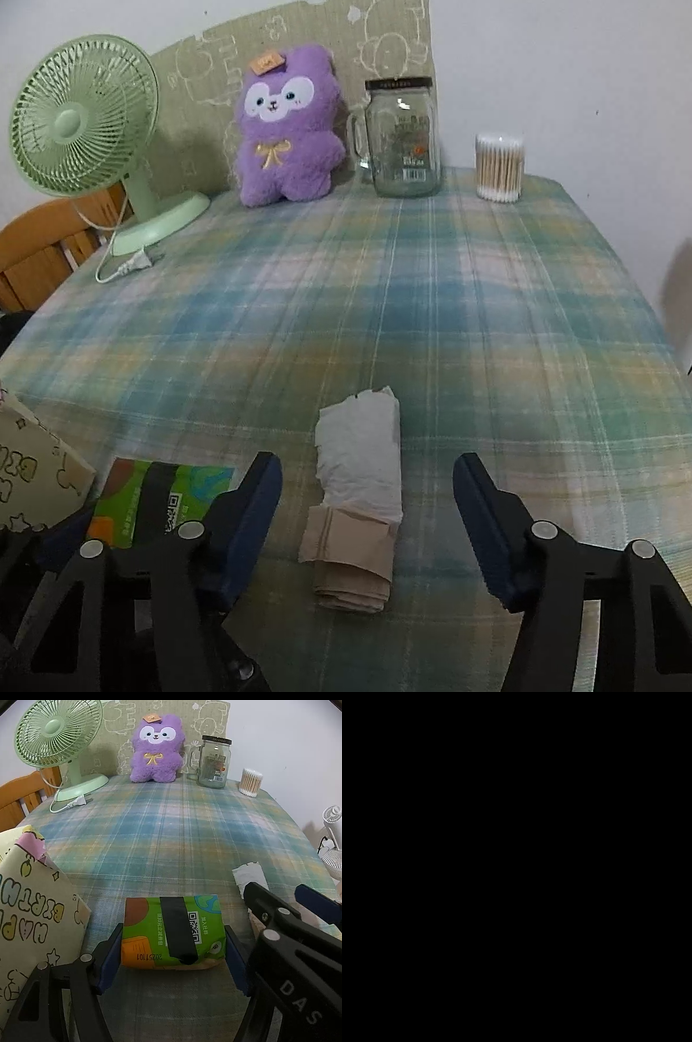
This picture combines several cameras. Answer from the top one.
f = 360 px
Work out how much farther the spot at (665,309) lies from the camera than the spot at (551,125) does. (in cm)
That's about 12.3 cm.
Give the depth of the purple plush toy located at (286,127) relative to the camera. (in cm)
I'd say 35.8 cm.
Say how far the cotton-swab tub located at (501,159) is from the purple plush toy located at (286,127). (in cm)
Straight line: 24.2 cm.
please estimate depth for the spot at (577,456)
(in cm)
Around 13.4 cm.
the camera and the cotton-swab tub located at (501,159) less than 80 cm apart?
yes
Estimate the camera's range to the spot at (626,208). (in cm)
It's roughly 39.7 cm from the lens.
